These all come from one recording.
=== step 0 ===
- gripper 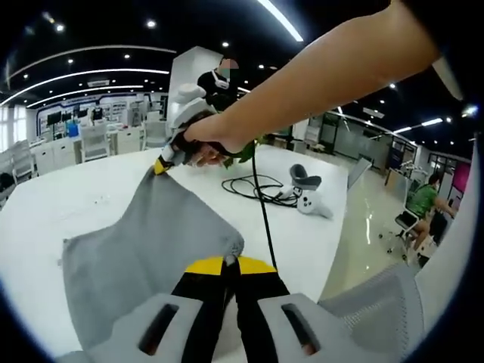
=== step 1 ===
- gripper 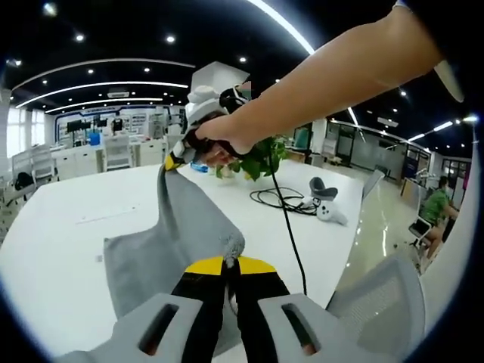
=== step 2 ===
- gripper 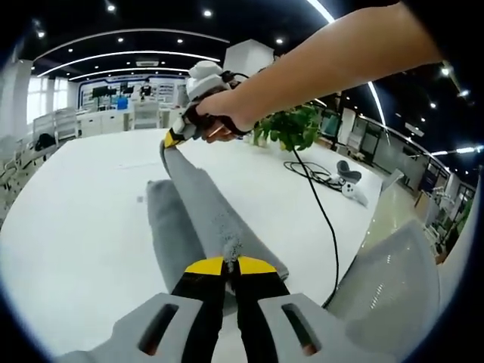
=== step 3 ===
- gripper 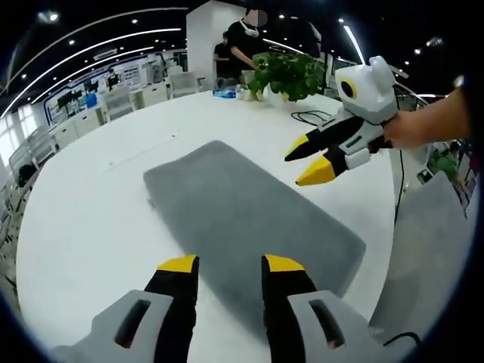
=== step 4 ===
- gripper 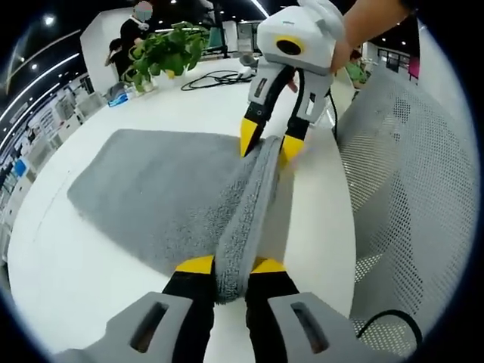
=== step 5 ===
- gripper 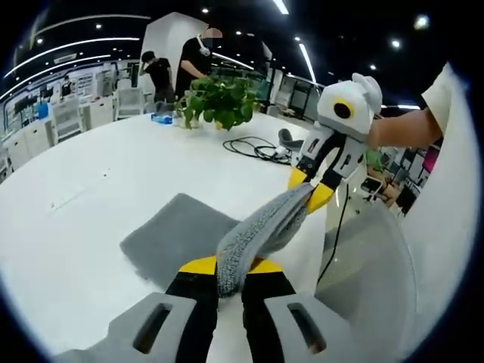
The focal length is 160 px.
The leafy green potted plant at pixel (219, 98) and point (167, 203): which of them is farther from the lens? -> the leafy green potted plant at pixel (219, 98)
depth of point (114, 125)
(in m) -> 0.691 m
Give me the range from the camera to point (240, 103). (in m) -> 0.637 m
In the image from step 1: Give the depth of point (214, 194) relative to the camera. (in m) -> 0.676 m
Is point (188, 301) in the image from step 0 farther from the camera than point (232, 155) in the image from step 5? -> no
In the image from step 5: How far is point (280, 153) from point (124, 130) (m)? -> 0.778 m
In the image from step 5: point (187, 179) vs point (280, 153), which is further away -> point (280, 153)
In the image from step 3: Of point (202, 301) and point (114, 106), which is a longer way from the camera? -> point (114, 106)
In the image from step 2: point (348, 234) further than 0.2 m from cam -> yes
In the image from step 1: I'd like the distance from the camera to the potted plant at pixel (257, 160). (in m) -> 0.701 m
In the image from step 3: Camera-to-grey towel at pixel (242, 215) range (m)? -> 0.231 m
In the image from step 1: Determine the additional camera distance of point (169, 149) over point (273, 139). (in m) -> 1.901 m
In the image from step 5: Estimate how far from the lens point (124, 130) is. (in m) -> 0.639 m
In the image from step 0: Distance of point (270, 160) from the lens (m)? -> 1.105 m
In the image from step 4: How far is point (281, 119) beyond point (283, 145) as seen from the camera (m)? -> 0.109 m
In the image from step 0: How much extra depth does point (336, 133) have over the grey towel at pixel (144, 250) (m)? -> 5.118 m
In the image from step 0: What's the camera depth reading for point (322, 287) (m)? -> 0.236 m
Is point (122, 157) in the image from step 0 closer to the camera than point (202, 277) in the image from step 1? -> no
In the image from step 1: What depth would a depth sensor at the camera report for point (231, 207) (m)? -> 0.587 m
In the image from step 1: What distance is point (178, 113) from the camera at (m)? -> 6.001 m
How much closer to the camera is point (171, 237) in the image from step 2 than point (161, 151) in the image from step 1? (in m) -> 2.278 m
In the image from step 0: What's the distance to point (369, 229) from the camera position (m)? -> 1.737 m
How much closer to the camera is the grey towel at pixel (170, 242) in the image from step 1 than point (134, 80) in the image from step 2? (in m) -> 4.006 m
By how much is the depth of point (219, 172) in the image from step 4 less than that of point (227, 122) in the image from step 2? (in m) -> 0.090 m
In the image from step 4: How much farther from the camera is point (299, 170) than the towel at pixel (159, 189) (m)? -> 0.025 m
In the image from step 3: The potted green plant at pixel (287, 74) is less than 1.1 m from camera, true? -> yes
